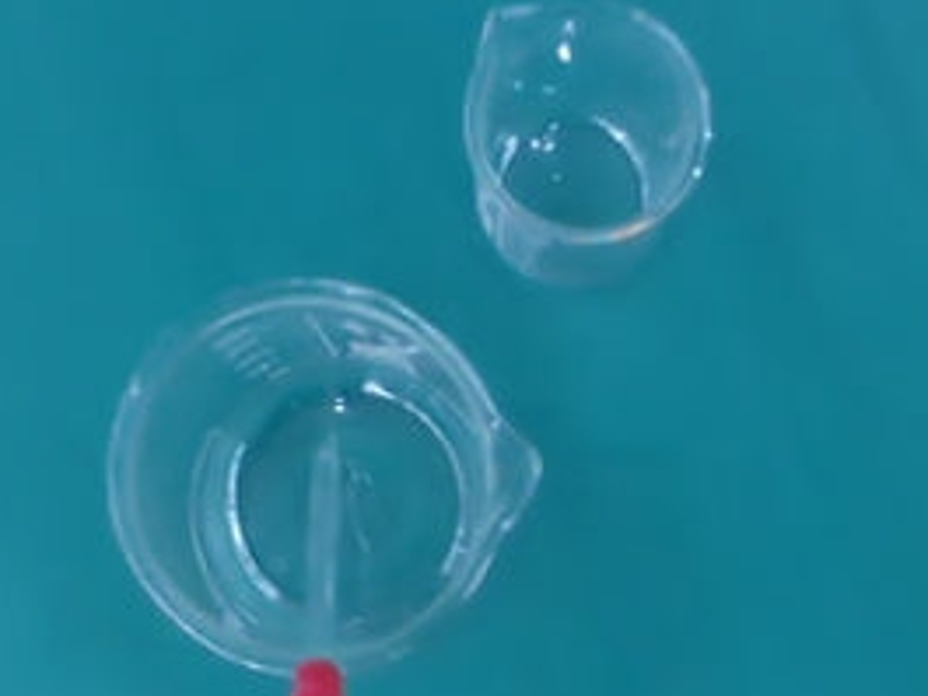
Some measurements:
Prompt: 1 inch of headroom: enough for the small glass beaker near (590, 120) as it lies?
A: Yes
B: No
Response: B

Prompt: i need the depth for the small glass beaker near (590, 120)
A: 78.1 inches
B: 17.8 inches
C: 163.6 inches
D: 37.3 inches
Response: B

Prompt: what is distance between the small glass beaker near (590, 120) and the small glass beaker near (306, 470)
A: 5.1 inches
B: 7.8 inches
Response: A

